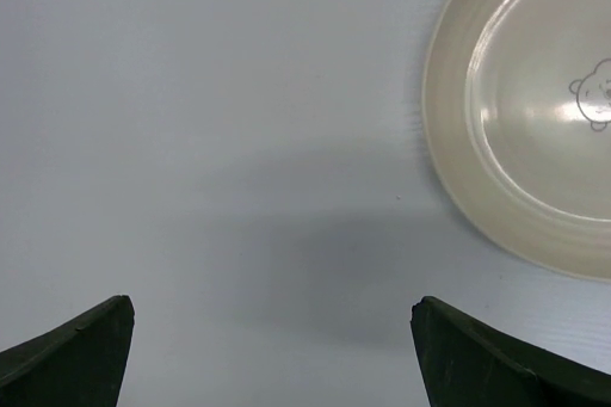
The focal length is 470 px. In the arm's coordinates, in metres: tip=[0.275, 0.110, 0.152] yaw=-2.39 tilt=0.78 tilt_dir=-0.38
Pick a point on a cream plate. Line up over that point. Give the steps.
Cream plate: pixel (537, 93)
Where the gripper would land: (375, 229)
Error right in the image ≈ 0.087 m
Error up in the image ≈ 0.080 m
Image right, in the arm's axes = (cos(yaw), sin(yaw)) = (cos(-2.39), sin(-2.39)) = (-0.731, -0.683)
Image up, in the arm's axes = (-sin(yaw), cos(yaw)) = (0.683, -0.731)
Move = error right × image right + error up × image up = 0.087 × (-0.731, -0.683) + 0.080 × (0.683, -0.731) = (-0.009, -0.118) m
Target = tip + move = (0.275, 0.110) + (-0.009, -0.118) = (0.266, -0.008) m
Length of the move = √((-0.009)² + (-0.118)²) = 0.118 m
Lined up already (within 0.02 m)? 0.118 ≥ 0.02, so no
